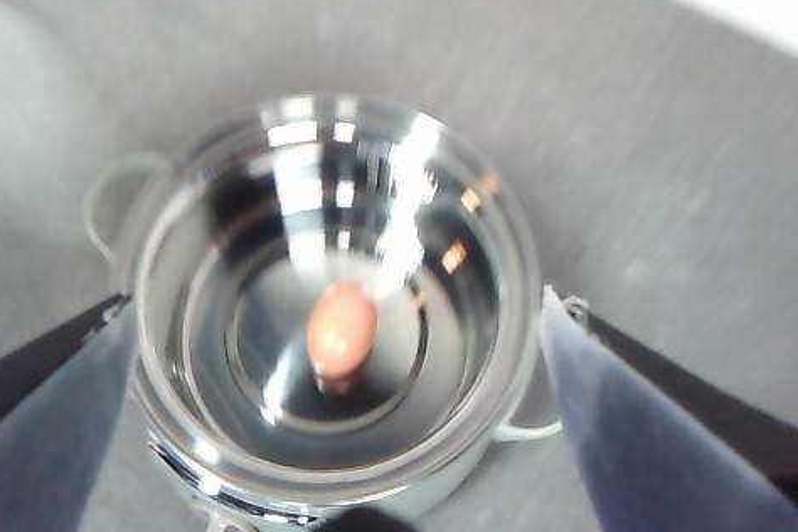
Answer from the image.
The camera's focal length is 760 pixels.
how much further does the gripper need to advance to be level with the brown egg at (342, 332)
(in millimetres)
Answer:
286
Suppose you drive the end effector forward by 200 millimetres. Would you still come up short of the pot at (165, 268)?
Answer:
yes
how to center the jaws on the brown egg at (342, 332)? left or right, up or down, how much
(in millimetres)
Answer:
left 6 and down 195
